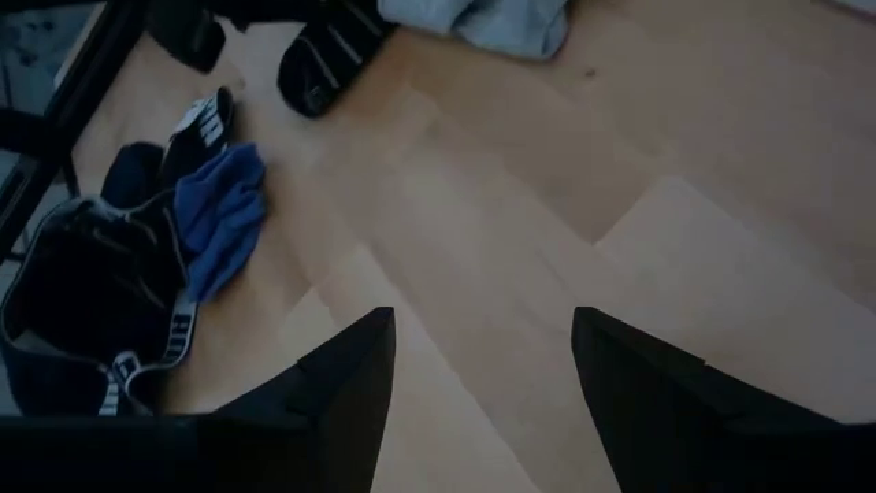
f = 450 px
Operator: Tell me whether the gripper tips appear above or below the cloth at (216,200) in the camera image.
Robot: Below
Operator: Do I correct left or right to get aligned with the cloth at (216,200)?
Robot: Left
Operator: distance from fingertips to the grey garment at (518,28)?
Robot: 174 mm
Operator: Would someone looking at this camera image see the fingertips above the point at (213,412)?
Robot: Yes
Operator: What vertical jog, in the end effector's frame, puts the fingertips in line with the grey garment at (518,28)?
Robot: 82 mm up
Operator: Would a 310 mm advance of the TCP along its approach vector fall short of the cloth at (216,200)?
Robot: No
